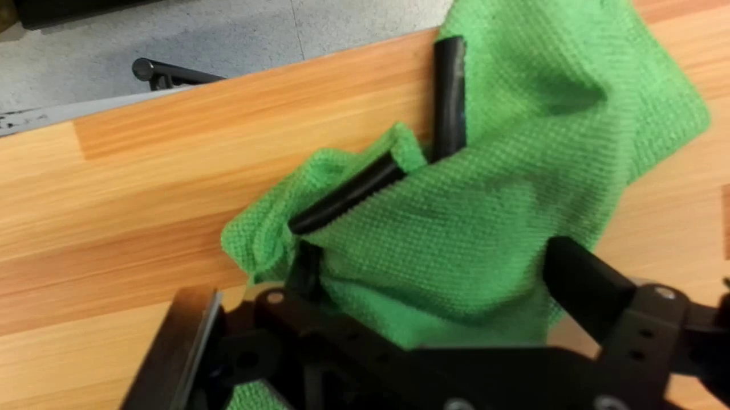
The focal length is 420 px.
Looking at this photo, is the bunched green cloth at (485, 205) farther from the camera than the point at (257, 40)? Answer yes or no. No.
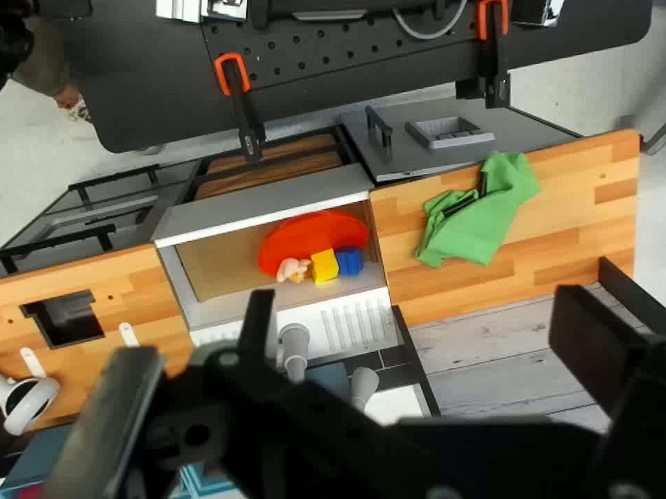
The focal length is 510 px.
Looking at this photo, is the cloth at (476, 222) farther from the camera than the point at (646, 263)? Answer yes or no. No.
